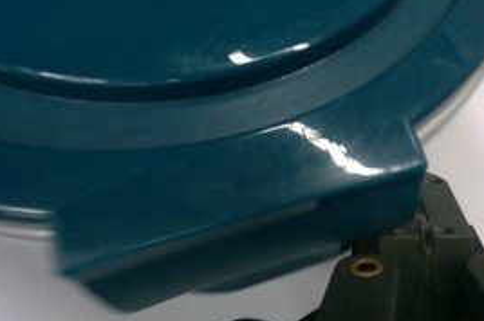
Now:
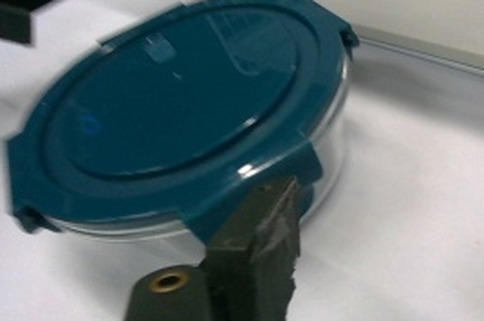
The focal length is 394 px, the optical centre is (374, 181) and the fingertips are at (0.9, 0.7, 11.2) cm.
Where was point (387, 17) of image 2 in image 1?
out of view
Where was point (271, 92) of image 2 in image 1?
[357, 1]
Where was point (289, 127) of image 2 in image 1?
[385, 102]
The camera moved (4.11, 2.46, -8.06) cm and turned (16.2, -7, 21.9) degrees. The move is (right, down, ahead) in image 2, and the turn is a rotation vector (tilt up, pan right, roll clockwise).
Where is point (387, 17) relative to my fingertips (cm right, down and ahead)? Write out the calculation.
Match in image 1: out of view, so can't triangulate
Depth ≈ 28.0 cm
Right of the camera = (x − centre x) × depth / focal length = (387 − 374) × 28.0 / 394 = 0.9 cm
Down from the camera = (y − centre y) × depth / focal length = (17 − 181) × 28.0 / 394 = -11.7 cm
From the fingertips = (right, down, depth) − fingertips = (0.9, -11.7, 28.0) − (0.9, 0.7, 11.2) = (0.0, -12.4, 16.8) cm
Is that point where the fingertips would close? no
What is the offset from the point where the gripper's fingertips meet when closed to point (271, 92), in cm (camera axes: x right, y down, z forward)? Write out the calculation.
Match in image 1: (357, 1)
Lens distortion: small
With the camera's turn undone = (357, 1) rotated by (-16.2, 7, -21.9) degrees = (363, 130)
Parallax in x = 363 − 271 = 92 px
Pixels from centre = 363 − 374 = -11 px
Depth = (focal length × move right − pixels from centre × move ahead) / parallax = (394 × 4.11 − (-11) × (-8.06)) / 92 = (1619.34 − 88.66) / 92 = 1530.68 / 92 = 16.6 cm
Right of the camera = (x − centre x) × depth / focal length = (271 − 374) × 16.6 / 394 = -4.3 cm
Down from the camera = (y − centre y) × depth / focal length = (92 − 181) × 16.6 / 394 = -3.7 cm
From the fingertips = (right, down, depth) − fingertips = (-4.3, -3.7, 16.6) − (0.9, 0.7, 11.2) = (-5.2, -4.4, 5.4) cm
Is that point where the fingertips would close? no
